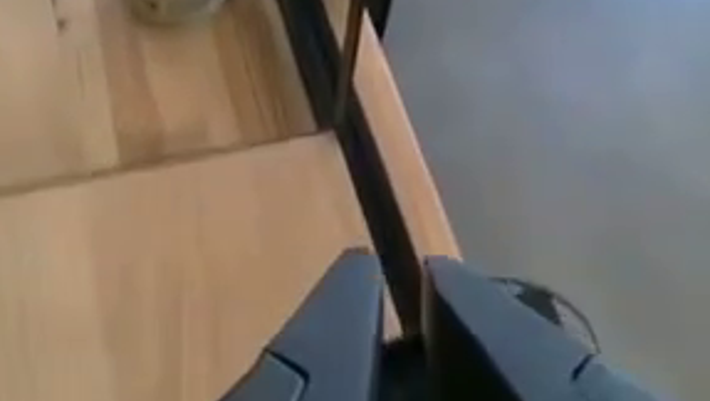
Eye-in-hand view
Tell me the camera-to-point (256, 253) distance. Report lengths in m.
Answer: 0.312 metres
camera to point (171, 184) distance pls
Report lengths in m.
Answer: 0.320 metres
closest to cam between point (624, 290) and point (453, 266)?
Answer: point (453, 266)
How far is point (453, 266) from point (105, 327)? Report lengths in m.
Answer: 0.219 metres
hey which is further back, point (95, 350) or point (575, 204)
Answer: point (575, 204)
